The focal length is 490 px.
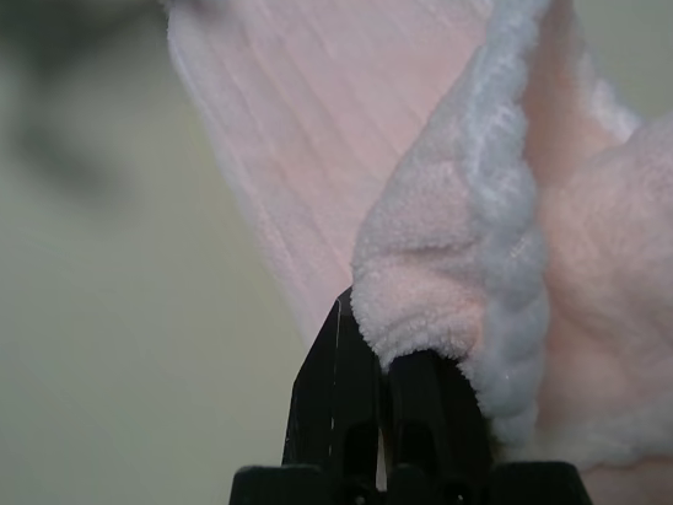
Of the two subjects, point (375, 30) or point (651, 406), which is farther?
point (375, 30)

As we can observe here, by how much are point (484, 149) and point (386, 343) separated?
42 mm

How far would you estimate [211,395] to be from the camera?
0.512 feet

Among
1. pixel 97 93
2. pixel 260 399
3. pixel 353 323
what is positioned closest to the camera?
pixel 353 323

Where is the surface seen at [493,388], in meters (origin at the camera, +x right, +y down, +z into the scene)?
(0.030, 0.026, 0.092)

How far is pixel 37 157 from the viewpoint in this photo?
0.675 feet

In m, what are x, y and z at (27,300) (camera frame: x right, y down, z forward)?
(-0.116, 0.018, 0.177)

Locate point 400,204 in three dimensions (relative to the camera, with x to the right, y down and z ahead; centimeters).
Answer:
(1.3, -1.0, 10.1)

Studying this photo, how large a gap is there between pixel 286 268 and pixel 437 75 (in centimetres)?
9.0

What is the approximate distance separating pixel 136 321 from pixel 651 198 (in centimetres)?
15.9

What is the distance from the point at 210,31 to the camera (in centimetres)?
21.0

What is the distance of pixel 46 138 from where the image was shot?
0.688 feet

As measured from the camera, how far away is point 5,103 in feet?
0.727

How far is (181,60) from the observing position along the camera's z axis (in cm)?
21.2

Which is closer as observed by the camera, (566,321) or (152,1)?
(566,321)

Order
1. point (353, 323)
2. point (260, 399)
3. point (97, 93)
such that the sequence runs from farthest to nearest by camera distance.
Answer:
1. point (97, 93)
2. point (260, 399)
3. point (353, 323)

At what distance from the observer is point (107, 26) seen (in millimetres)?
236

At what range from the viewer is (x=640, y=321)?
0.119m

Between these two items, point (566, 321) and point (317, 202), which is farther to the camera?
point (317, 202)

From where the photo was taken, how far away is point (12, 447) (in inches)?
6.10

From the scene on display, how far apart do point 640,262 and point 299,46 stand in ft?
0.480

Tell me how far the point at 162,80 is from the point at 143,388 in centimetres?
13.6

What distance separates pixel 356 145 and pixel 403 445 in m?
0.117
